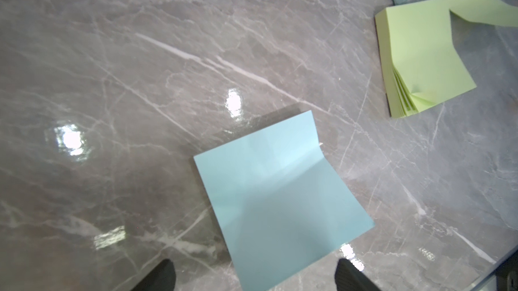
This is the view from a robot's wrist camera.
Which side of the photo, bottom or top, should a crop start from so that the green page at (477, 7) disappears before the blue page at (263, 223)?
Top.

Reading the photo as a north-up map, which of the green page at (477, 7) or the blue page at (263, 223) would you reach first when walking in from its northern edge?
The green page.

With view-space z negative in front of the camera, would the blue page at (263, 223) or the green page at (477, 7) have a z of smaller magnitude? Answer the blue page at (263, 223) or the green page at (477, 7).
The blue page.

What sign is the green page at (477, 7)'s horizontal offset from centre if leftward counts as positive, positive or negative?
Negative.

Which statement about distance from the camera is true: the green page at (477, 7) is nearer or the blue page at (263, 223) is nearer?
The blue page is nearer.

